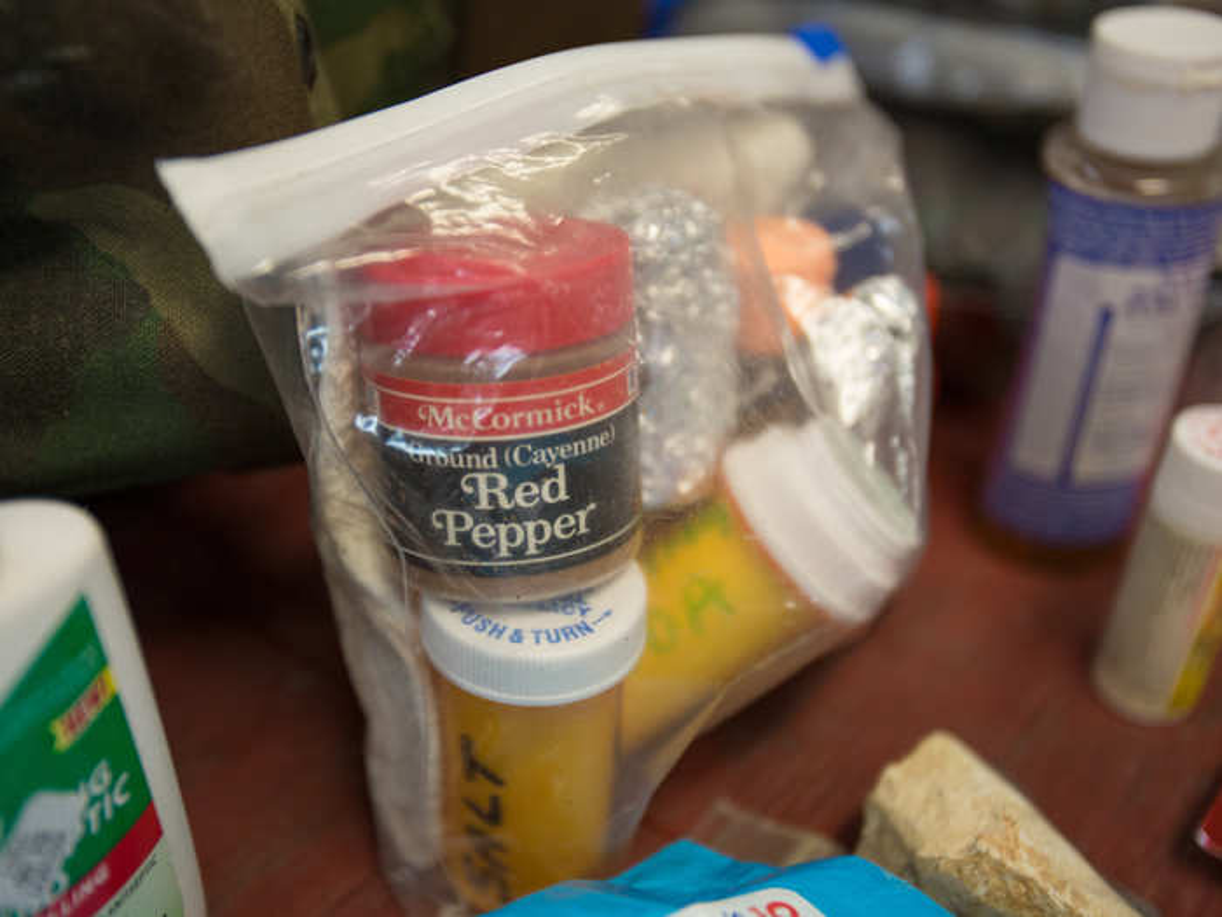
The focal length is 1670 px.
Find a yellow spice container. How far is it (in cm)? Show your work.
Location: (529, 732)
Opposite edges: (501, 903), (554, 599)
Span in pixels = sqrt((554 - 501)^2 + (903 - 599)^2) = 309 px
True span: about 5.4 cm
Depth = focal length * true span / span in pixels = 1670 * 5.4 / 309 = 29.2 cm
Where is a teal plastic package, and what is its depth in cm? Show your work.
Location: (730, 889)
Opposite edges: (496, 910), (947, 910)
Span in pixels = 947 - 496 = 451 px
True span: about 7.5 cm
Depth = focal length * true span / span in pixels = 1670 * 7.5 / 451 = 27.8 cm
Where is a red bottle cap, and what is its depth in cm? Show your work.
Location: (507, 292)
Opposite edges: (363, 320), (629, 271)
Span in pixels = sqrt((629 - 363)^2 + (320 - 271)^2) = 270 px
True span: about 4.3 cm
Depth = focal length * true span / span in pixels = 1670 * 4.3 / 270 = 26.6 cm
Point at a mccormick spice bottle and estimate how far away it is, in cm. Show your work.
Location: (508, 407)
Opposite edges: (501, 229), (515, 599)
Span in pixels = sqrt((515 - 501)^2 + (599 - 229)^2) = 370 px
True span: about 6.0 cm
Depth = focal length * true span / span in pixels = 1670 * 6.0 / 370 = 27.1 cm
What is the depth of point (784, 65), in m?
0.371
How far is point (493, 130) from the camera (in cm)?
29.6
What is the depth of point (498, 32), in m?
0.386
